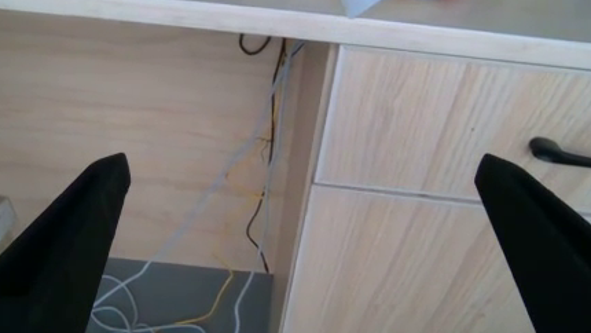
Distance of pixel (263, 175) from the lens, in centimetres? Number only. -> 98.2
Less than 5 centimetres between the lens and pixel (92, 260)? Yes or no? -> No.
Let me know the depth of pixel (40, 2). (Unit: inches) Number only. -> 11.2
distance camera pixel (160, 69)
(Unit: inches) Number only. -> 33.2
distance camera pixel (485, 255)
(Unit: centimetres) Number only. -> 43.4
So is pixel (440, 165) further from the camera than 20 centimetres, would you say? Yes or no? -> Yes.
